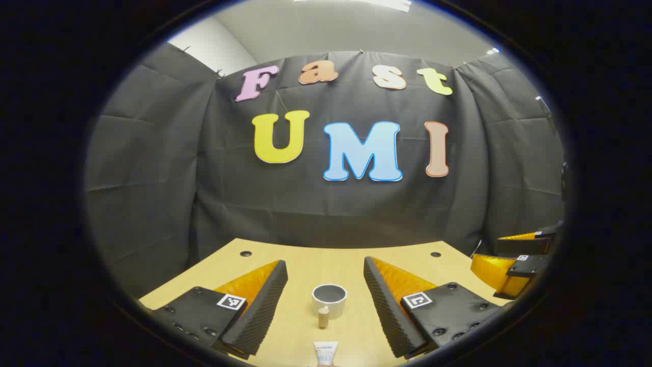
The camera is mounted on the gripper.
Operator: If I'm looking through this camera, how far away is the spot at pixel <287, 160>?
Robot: 65.2 centimeters
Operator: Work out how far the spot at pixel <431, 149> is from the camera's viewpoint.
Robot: 57.4 centimeters
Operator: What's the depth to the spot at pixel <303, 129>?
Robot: 63.5 centimeters
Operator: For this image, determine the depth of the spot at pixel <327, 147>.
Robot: 63.2 centimeters
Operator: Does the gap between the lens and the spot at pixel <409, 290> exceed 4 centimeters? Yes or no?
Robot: Yes
